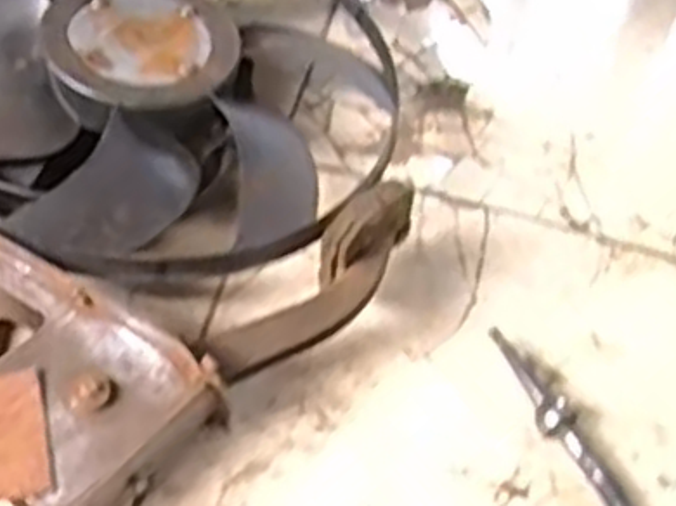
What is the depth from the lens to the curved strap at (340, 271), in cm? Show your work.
Edges: (223, 379), (413, 192)
True size across the view ≈ 19.9 cm
Apparent size = √((413 - 223)² + (379 - 192)²) = 267 px
Focal length ≈ 1080 px
Depth = focal length × true size / apparent size = 1080 × 19.9 / 267 = 80.5 cm
